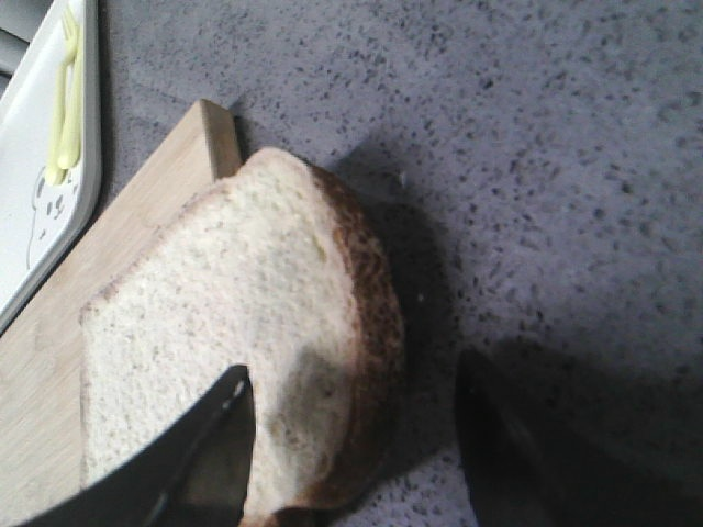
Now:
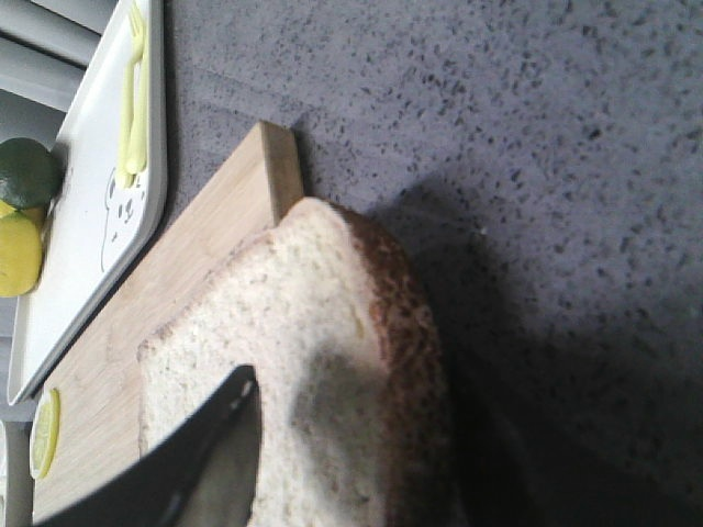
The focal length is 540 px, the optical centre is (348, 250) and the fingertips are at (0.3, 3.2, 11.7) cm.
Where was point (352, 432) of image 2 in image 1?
[316, 338]
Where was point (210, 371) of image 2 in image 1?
[161, 318]
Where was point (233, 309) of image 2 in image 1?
[186, 257]
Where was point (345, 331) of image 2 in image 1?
[307, 257]
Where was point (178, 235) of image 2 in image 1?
[115, 215]
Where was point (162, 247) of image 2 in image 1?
[97, 229]
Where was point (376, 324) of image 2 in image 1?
[339, 246]
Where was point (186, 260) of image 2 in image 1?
[124, 236]
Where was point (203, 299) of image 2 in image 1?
[152, 253]
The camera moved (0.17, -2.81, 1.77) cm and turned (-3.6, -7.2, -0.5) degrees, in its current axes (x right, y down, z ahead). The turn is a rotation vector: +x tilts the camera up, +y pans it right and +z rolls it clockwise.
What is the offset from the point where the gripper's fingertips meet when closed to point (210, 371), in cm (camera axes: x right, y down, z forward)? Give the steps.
Match in image 1: (161, 318)
Lens distortion: small
Without the rotation = (161, 318) rotated by (3.6, 7.2, 0.5) degrees = (235, 281)
Parallax in y = 281 - 371 = -90 px
Pixels from centre = 281 - 250 = 31 px
Depth = (focal length · move down - pixels from centre · move ahead) / parallax = (540 · (-2.81) - 31 · 1.77) / (-90) = (-1517.4 - 54.87) / (-90) = -1572.27 / (-90) = 17.5 cm
Right of the camera = (x - centre x) · depth / focal length = (210 - 348) · 17.5 / 540 = -4.5 cm
Down from the camera = (y - centre y) · depth / focal length = (371 - 250) · 17.5 / 540 = 3.9 cm
From the fingertips = (right, down, depth) - fingertips = (-4.5, 3.9, 17.5) - (0.3, 3.2, 11.7) = (-4.8, 0.7, 5.8) cm
Between the fingers? no
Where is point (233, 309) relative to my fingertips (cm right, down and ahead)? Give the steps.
Match in image 1: (186, 257)
Lens distortion: small
Without the rotation = (186, 257) rotated by (3.6, 7.2, 0.5) degrees = (258, 222)
Parallax in y = 222 - 309 = -87 px
Pixels from centre = 222 - 250 = -28 px
Depth = (focal length · move down - pixels from centre · move ahead) / parallax = (540 · (-2.81) - (-28) · 1.77) / (-87) = (-1517.4 - (-49.56)) / (-87) = -1467.84 / (-87) = 16.9 cm
Right of the camera = (x - centre x) · depth / focal length = (233 - 348) · 16.9 / 540 = -3.6 cm
Down from the camera = (y - centre y) · depth / focal length = (309 - 250) · 16.9 / 540 = 1.8 cm
From the fingertips = (right, down, depth) - fingertips = (-3.6, 1.8, 16.9) - (0.3, 3.2, 11.7) = (-3.9, -1.4, 5.2) cm
Between the fingers? no
